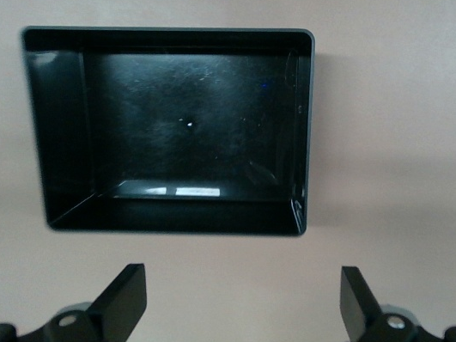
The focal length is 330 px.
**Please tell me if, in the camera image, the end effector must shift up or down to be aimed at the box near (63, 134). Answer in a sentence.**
In the wrist camera image, pointing straight at the box requires the gripper to move up.

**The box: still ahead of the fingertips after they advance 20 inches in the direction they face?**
no

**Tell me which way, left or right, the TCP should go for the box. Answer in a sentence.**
The box is positioned to the gripper's left.

